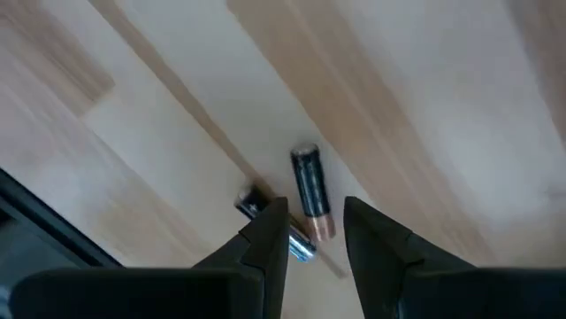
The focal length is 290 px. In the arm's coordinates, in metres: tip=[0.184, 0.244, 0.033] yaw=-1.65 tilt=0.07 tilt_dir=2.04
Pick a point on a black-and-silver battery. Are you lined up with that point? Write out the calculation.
Black-and-silver battery: at (305, 153)
Going straight down, the gripper lands at: (312, 180)
Offset right in the image ≈ -0.003 m
Offset up in the image ≈ 0.013 m
Image right, in the arm's axes = (cos(yaw), sin(yaw)) = (cos(-1.65), sin(-1.65)) = (-0.079, -0.997)
Image up, in the arm's axes = (-sin(yaw), cos(yaw)) = (0.997, -0.079)
Move = offset right · image right + offset up · image up = -0.003 · (-0.079, -0.997) + 0.013 · (0.997, -0.079) = (0.013, 0.002) m
New position = tip + move = (0.184, 0.244) + (0.013, 0.002) = (0.197, 0.246) m
Distance to move = √(0.013² + 0.002²) = 0.013 m
Lined up (within 0.02 m)? 0.013 < 0.02, so yes
